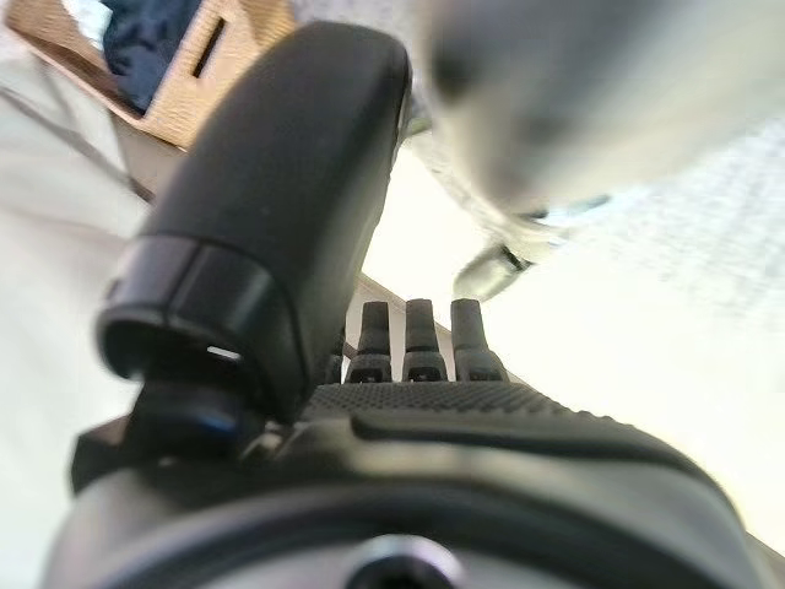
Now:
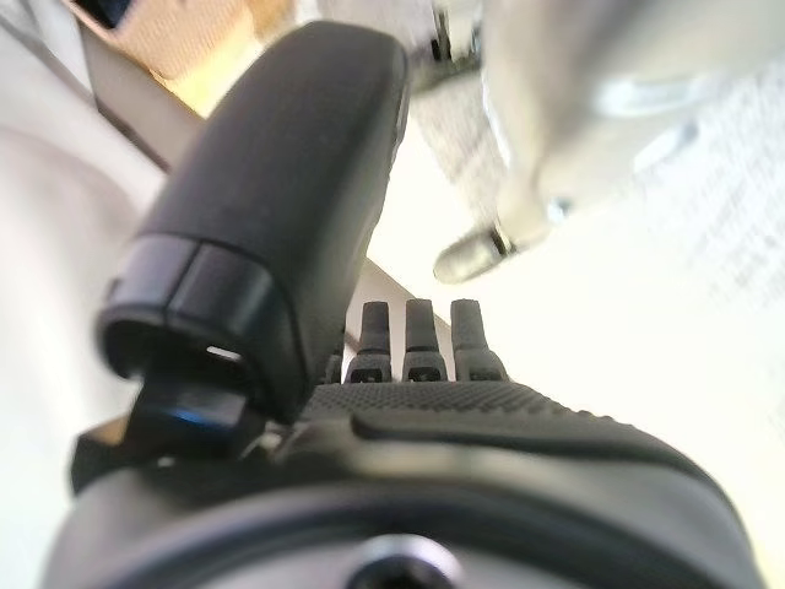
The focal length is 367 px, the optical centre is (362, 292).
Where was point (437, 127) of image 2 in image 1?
[441, 160]
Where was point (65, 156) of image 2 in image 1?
[113, 237]
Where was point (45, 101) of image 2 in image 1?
[89, 188]
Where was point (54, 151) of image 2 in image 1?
[103, 234]
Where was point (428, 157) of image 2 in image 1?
[436, 188]
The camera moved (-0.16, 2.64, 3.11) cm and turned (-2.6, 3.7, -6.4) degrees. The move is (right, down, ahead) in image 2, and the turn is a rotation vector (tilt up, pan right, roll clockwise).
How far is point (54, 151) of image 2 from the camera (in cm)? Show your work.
Same point in image 1: (103, 234)
Lens distortion: small
Corrected for the turn = (103, 234) rotated by (2.6, -3.7, 6.4) degrees = (73, 182)
Parallax in y = 182 - 151 = 31 px
Pixels from centre = 182 - 292 = -110 px
Depth = (focal length * move down - pixels from centre * move ahead) / parallax = (367 * 2.64 - (-110) * 3.11) / 31 = (968.88 - (-342.1)) / 31 = 1310.98 / 31 = 42.3 cm
